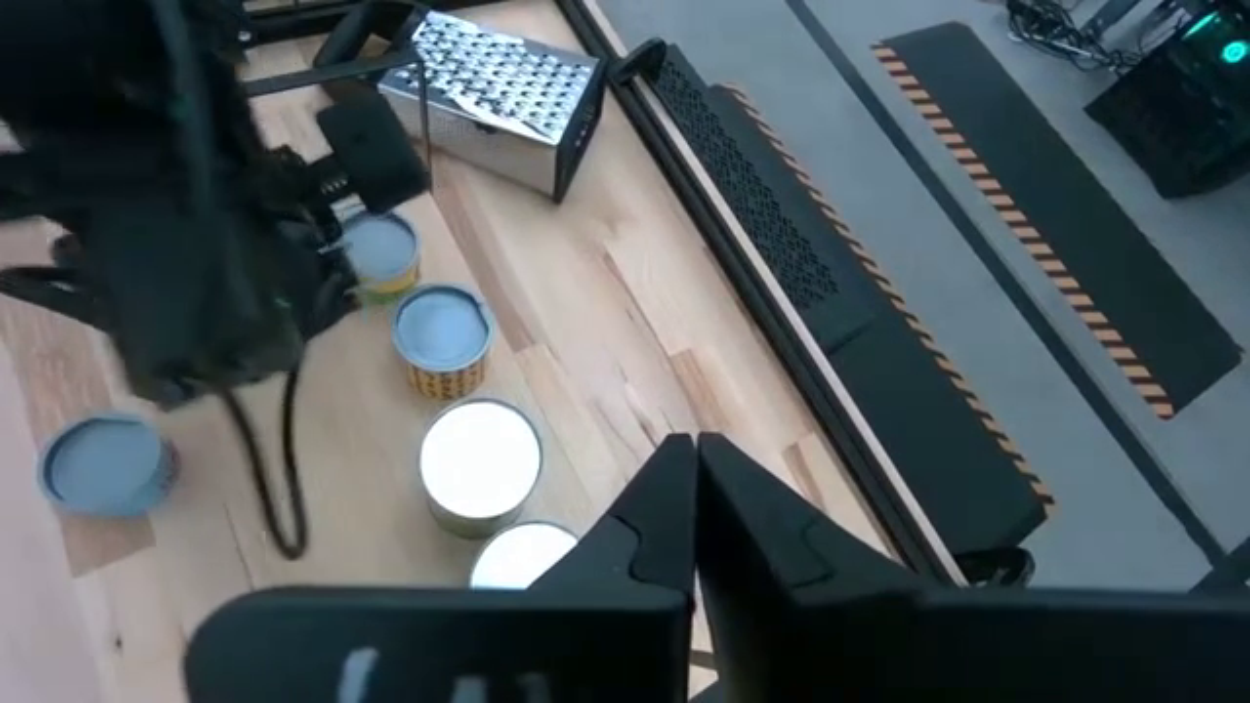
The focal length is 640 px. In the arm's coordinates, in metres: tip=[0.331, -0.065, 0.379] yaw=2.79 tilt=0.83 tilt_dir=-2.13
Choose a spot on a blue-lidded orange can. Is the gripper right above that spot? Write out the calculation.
Blue-lidded orange can: pixel (440, 327)
Going straight down, the gripper lands at: (529, 608)
Offset right in the image ≈ -0.079 m
Offset up in the image ≈ 0.165 m
Image right, in the arm's axes = (cos(yaw), sin(yaw)) = (cos(2.79), sin(2.79)) = (-0.939, 0.344)
Image up, in the arm's axes = (-sin(yaw), cos(yaw)) = (-0.344, -0.939)
Move = offset right × image right + offset up × image up = -0.079 × (-0.939, 0.344) + 0.165 × (-0.344, -0.939) = (0.017, -0.182) m
New position = tip + move = (0.331, -0.065) + (0.017, -0.182) = (0.348, -0.247) m
Length of the move = √(0.017² + (-0.182)²) = 0.183 m
Lined up (within 0.02 m)? 0.183 ≥ 0.02, so no
